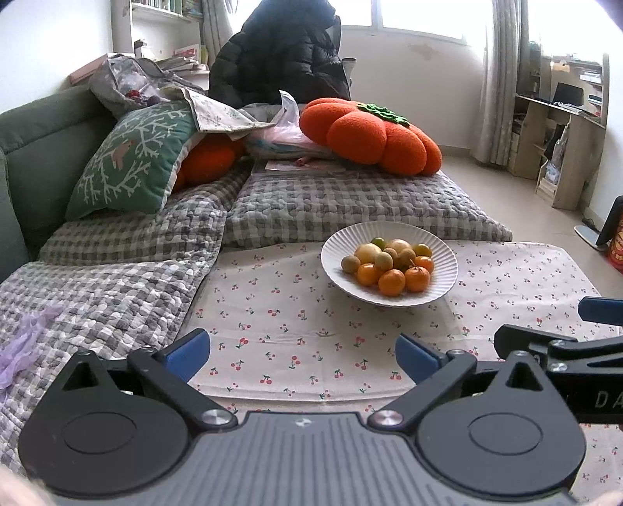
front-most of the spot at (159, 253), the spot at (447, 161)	the spot at (159, 253)
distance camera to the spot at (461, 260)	474 millimetres
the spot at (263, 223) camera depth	522 millimetres
